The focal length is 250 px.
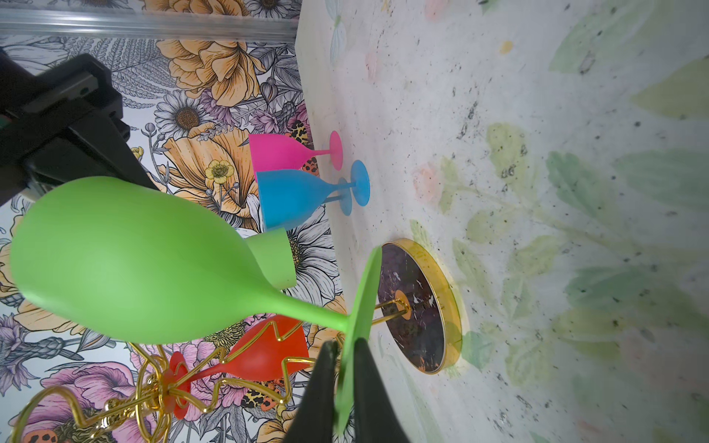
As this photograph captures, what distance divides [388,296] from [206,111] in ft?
2.025

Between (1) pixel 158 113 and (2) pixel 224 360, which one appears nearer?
(2) pixel 224 360

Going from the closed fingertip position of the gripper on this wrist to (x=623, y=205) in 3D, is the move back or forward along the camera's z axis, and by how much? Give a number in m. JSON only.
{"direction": "forward", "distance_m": 0.036}

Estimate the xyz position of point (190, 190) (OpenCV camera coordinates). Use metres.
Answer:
(-0.380, -0.052, 0.612)

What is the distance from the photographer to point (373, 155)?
37.3 cm

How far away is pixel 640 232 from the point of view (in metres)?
0.126

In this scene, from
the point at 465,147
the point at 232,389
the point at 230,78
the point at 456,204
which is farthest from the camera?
the point at 230,78

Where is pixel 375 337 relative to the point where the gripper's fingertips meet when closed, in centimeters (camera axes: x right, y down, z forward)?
(6.0, 18.2, 40.5)

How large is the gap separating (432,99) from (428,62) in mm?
32

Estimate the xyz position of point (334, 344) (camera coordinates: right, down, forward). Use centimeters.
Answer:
(-0.4, 4.3, 8.7)

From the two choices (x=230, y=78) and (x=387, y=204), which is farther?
(x=230, y=78)

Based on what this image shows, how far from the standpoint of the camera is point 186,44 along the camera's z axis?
639mm

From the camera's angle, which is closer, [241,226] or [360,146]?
[360,146]

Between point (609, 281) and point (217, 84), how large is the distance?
2.588ft

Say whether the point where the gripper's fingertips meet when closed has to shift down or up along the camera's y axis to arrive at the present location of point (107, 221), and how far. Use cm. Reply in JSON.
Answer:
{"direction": "up", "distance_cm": 4.8}

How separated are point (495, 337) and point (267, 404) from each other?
24.35 inches

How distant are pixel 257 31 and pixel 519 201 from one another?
770mm

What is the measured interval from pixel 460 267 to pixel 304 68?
0.595 metres

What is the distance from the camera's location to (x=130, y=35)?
59.9cm

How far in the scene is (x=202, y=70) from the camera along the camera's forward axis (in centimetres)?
64.7

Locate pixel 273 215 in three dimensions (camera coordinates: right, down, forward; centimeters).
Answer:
(-10.2, 0.2, 35.3)

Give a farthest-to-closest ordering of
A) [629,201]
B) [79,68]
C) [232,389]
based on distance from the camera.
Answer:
1. [232,389]
2. [79,68]
3. [629,201]

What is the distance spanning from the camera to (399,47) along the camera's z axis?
27.4cm

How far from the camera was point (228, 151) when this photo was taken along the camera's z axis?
648 mm

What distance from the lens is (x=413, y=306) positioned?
0.302 m

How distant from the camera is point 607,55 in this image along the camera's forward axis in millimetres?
126

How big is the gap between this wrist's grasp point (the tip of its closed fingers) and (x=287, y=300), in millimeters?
32
